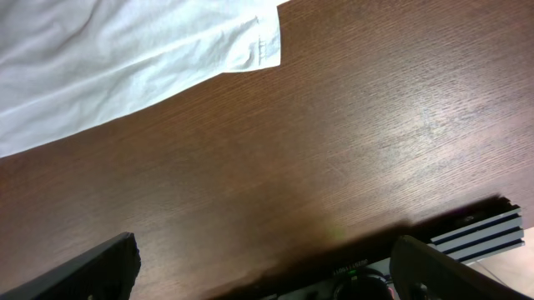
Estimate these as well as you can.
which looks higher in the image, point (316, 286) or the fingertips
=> the fingertips
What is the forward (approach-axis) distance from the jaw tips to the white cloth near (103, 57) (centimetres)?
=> 19.2 cm
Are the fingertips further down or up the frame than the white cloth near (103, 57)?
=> down
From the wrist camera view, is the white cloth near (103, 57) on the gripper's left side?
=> yes
